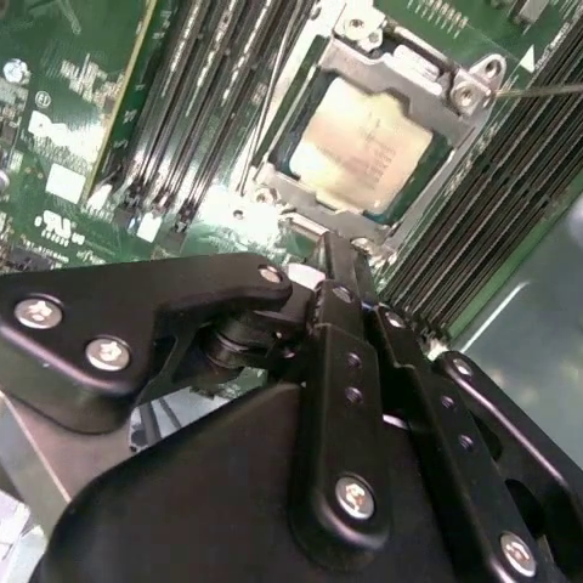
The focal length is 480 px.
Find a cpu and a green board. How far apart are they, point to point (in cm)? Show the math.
Cpu: pixel (366, 145), depth ≈ 17.9 cm
Green board: pixel (40, 122), depth ≈ 18.0 cm
Difference across the image ≈ 12.3 cm
Depth difference = 18.0 - 17.9 = 0.1 cm
Distance = √(difference across the image² + depth difference²) = √(12.3² + 0.1²) = 12.3 cm
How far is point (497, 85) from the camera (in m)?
0.176
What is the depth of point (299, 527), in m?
0.061
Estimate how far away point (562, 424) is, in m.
0.163
